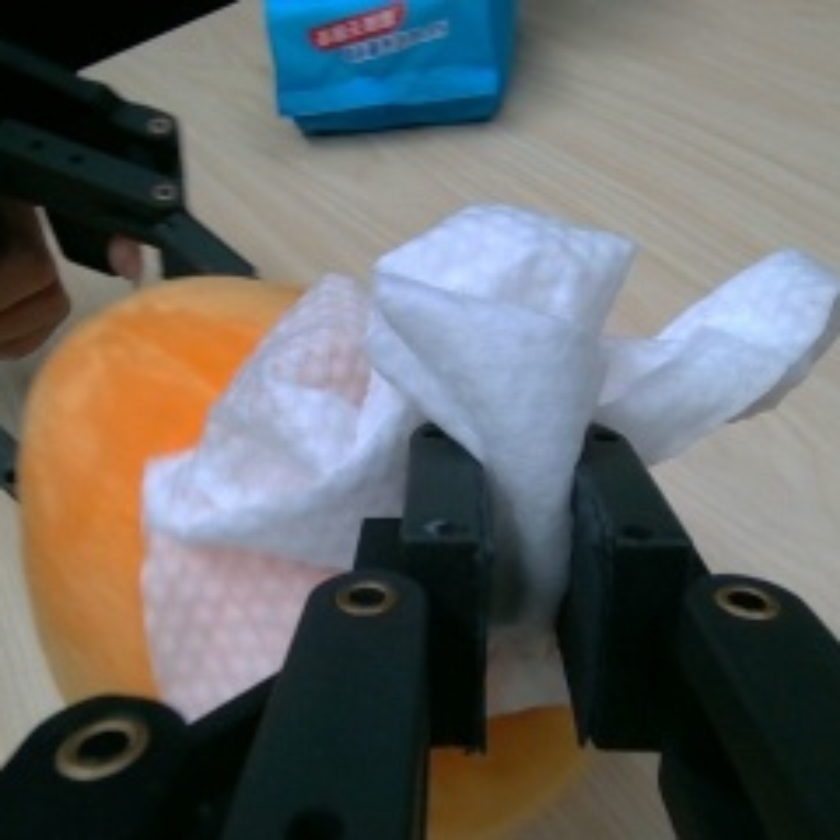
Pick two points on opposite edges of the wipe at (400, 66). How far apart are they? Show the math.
True size ≈ 11.2 cm
Edge pixels: (274, 66), (509, 66)
Size in pixels = 509 - 274 = 235 px
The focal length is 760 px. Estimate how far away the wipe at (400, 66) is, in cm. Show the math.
Depth = focal length · true size / size in pixels = 760 · 11.2 / 235 = 36.2 cm
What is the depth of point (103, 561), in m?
0.10
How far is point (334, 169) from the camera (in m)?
0.38
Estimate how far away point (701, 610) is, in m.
0.07
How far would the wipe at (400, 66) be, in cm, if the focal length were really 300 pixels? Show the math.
Depth = focal length · true size / size in pixels = 300 · 11.2 / 235 = 14.3 cm
